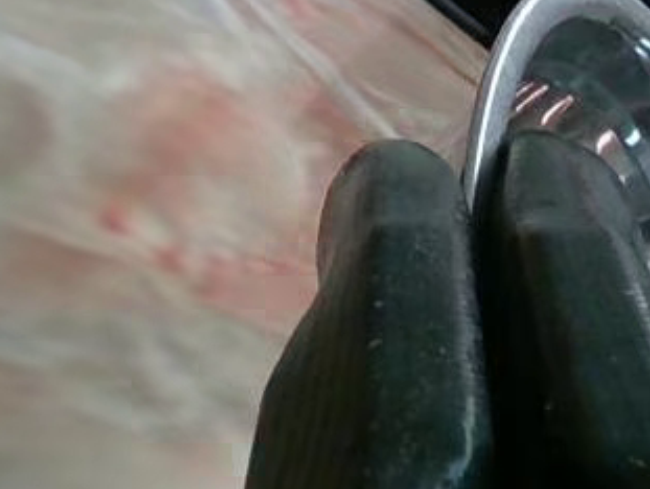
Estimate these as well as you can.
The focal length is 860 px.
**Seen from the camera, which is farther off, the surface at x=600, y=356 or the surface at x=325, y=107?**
The surface at x=325, y=107

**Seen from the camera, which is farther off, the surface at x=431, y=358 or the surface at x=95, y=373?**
The surface at x=95, y=373

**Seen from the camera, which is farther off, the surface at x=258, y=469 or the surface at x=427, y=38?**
The surface at x=427, y=38

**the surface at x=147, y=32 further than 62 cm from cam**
No

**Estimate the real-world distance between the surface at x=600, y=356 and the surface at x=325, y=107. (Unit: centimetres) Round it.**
42 cm

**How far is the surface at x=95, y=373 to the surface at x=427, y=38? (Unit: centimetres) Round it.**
55 cm

